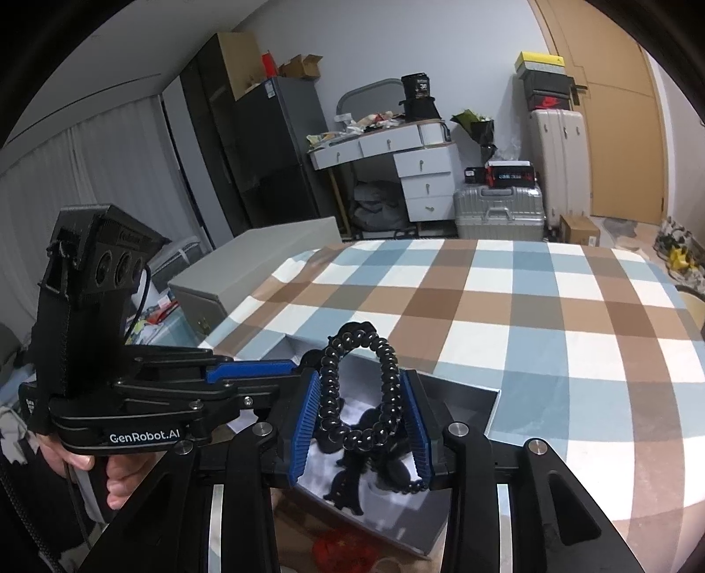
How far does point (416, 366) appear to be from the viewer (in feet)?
0.819

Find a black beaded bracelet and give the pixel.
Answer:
(359, 388)

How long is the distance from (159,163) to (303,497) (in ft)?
12.035

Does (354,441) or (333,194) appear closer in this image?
(354,441)

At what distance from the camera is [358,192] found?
1906 millimetres

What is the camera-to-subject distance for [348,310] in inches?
14.33

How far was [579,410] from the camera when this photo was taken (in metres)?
0.151

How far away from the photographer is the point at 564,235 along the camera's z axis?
3.492 ft

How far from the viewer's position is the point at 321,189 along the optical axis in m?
1.932

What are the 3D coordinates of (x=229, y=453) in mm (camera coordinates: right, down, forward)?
(-38, 42, 63)

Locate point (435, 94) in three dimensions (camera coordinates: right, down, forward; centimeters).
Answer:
(53.5, -149.6, 142.9)

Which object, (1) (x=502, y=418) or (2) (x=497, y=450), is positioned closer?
(2) (x=497, y=450)

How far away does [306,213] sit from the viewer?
2.012 m

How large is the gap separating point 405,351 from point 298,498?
0.173 meters

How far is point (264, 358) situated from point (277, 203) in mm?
2171

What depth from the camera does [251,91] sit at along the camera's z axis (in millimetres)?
1480

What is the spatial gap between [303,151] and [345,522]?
82.71 inches

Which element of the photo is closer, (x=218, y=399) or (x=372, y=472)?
(x=218, y=399)
